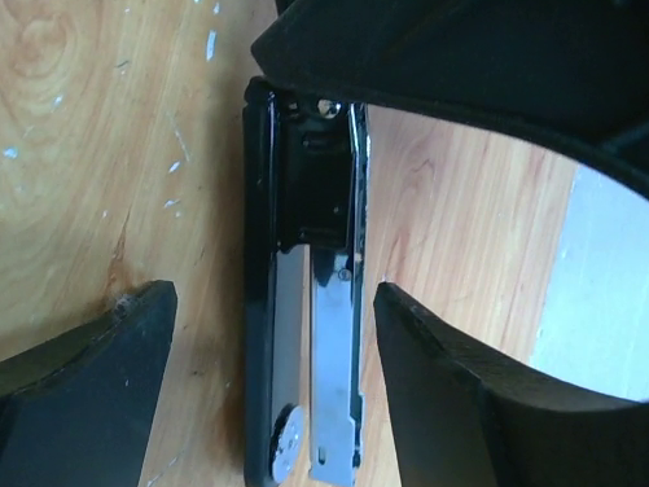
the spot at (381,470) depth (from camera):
0.302 metres.
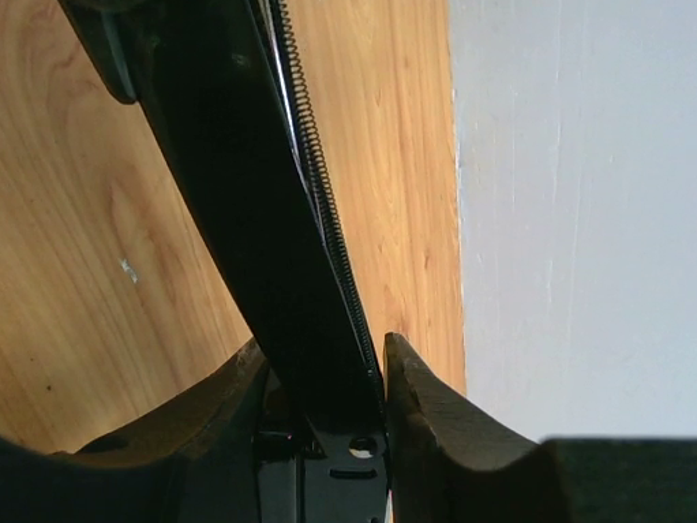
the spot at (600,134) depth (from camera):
0.409 metres.
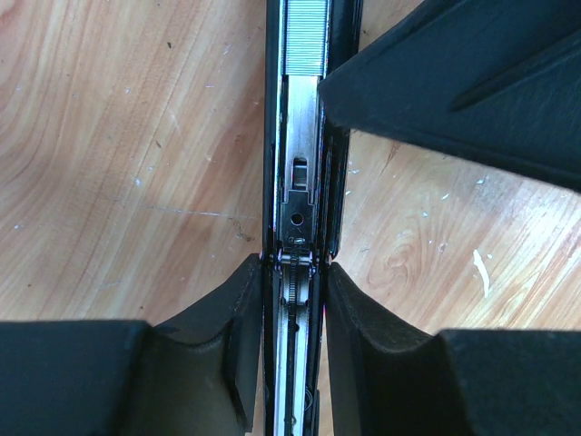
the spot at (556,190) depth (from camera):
0.198 metres.
